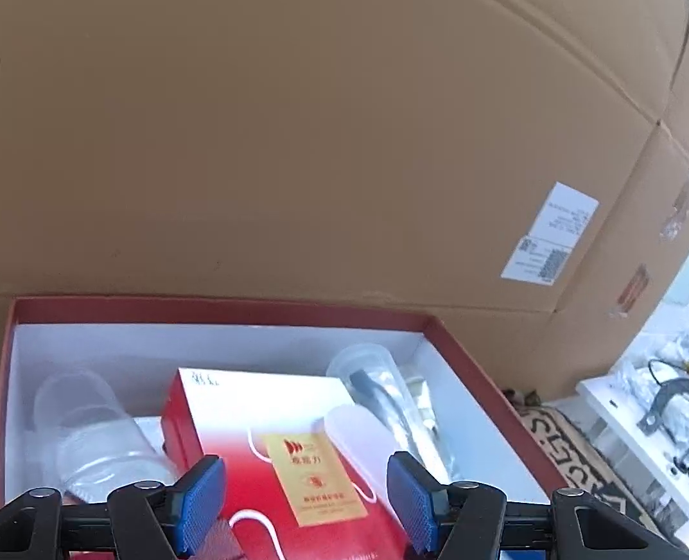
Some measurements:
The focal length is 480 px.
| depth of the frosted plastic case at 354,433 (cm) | 24 |
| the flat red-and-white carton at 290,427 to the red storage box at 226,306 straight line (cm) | 9 |
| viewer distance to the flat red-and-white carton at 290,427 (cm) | 22 |
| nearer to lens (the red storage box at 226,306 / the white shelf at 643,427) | red storage box |
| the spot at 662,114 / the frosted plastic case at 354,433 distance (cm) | 39 |
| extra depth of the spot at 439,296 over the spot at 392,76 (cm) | 12 |
